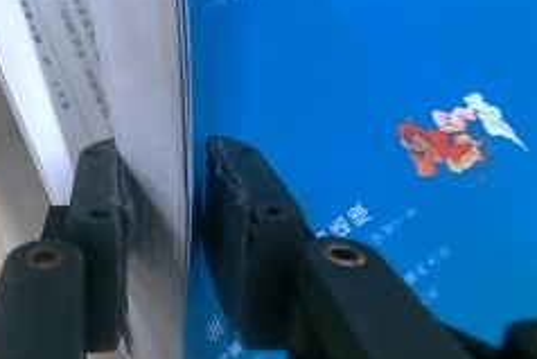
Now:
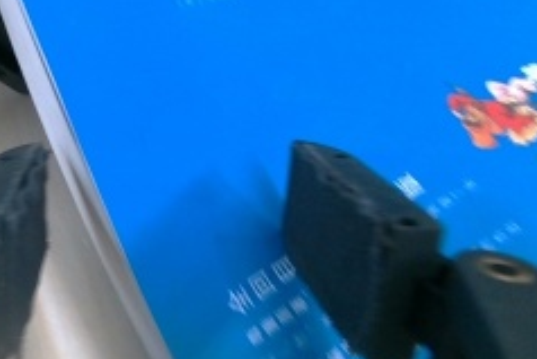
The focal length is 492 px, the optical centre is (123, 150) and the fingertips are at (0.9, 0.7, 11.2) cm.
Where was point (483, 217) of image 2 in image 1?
[418, 244]
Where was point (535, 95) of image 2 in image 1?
[474, 124]
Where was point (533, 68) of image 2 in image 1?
[474, 98]
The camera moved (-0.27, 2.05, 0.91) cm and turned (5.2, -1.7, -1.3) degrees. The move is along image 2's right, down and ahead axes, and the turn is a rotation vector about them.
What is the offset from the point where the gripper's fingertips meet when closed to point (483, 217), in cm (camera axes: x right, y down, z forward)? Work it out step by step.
Match in image 1: (418, 244)
Lens distortion: small
Without the rotation = (418, 244) rotated by (-5.2, 1.7, 1.3) degrees = (442, 301)
Parallax in y = 301 − 217 = 84 px
Pixels from centre = 301 − 150 = 151 px
Depth = (focal length × move down − pixels from centre × move ahead) / parallax = (492 × 2.05 − 151 × 0.91) / 84 = (1008.6 − 137.41) / 84 = 871.19 / 84 = 10.4 cm
Right of the camera = (x − centre x) × depth / focal length = (483 − 123) × 10.4 / 492 = 7.6 cm
Down from the camera = (y − centre y) × depth / focal length = (217 − 150) × 10.4 / 492 = 1.4 cm
From the fingertips = (right, down, depth) − fingertips = (7.6, 1.4, 10.4) − (0.9, 0.7, 11.2) = (6.7, 0.7, -0.8) cm
Would the fingertips close on that exact spot? no
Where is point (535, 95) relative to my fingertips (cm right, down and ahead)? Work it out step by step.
Match in image 1: (474, 124)
Lens distortion: small
Without the rotation = (474, 124) rotated by (-5.2, 1.7, 1.3) degrees = (497, 177)
Parallax in y = 177 − 95 = 82 px
Pixels from centre = 177 − 150 = 27 px
Depth = (focal length × move down − pixels from centre × move ahead) / parallax = (492 × 2.05 − 27 × 0.91) / 82 = (1008.6 − 24.57) / 82 = 984.03 / 82 = 12.0 cm
Right of the camera ≈ 10.2 cm
Down from the camera ≈ -1.3 cm
From the fingertips = (right, down, depth) − fingertips = (10.2, -1.3, 12.0) − (0.9, 0.7, 11.2) = (9.3, -2.0, 0.8) cm
Would the fingertips close on that exact spot? no
